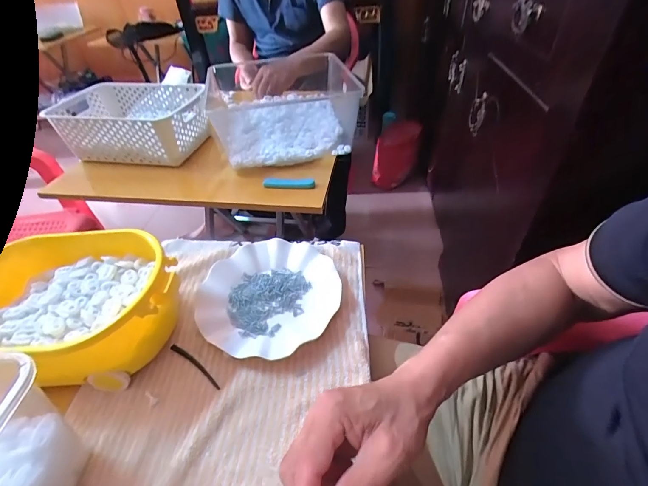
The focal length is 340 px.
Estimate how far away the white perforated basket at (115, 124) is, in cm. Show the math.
Opposite edges: (41, 117), (208, 120)
Actual size ≈ 38.2 cm
Apparent size = √((208 − 41)² + (120 − 117)²) = 167 px
Depth = focal length × actual size ÷ apparent size = 340 × 38.2 ÷ 167 = 77.8 cm
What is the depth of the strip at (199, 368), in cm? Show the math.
Opposite edges: (171, 345), (220, 388)
Actual size ≈ 7.5 cm
Apparent size = √((220 − 171)² + (388 − 345)²) = 65 px
Depth = focal length × actual size ÷ apparent size = 340 × 7.5 ÷ 65 = 39.2 cm
